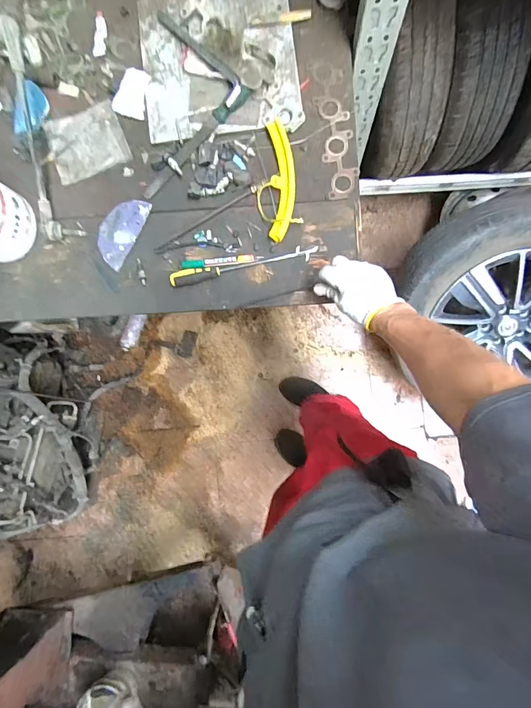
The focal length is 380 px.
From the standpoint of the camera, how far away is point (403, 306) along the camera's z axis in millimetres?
585

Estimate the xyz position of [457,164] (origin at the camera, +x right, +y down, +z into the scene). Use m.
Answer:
(0.574, -0.566, 1.133)

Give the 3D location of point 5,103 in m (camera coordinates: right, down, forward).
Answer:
(-0.492, -0.475, 0.740)

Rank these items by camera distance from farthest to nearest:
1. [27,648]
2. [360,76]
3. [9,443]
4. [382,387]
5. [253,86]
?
1. [382,387]
2. [9,443]
3. [27,648]
4. [360,76]
5. [253,86]

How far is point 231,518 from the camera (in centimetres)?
138.3

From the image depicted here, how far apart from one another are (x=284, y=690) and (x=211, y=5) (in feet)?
3.21

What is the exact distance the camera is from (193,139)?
71.9 centimetres

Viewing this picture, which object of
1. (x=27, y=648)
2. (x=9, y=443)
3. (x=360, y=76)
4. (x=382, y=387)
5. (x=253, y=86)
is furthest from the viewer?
(x=382, y=387)

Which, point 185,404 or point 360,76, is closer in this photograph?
point 360,76

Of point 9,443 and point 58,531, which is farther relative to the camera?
point 58,531

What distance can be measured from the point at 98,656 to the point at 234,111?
1398 mm

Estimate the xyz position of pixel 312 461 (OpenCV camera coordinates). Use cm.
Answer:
(8.9, 20.2, 72.1)

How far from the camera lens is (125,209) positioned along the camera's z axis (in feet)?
2.40

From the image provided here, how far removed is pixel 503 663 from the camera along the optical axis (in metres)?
0.20

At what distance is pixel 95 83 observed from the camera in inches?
29.13

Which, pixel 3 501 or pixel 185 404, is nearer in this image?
pixel 3 501

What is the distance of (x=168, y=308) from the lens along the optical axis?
0.75 m

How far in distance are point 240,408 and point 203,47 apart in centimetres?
106.5

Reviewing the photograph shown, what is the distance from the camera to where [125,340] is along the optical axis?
141.5 centimetres

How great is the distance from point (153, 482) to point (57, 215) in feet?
3.31

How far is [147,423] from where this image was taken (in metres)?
1.44

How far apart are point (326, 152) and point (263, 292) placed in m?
0.29

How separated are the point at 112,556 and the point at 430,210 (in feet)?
5.58
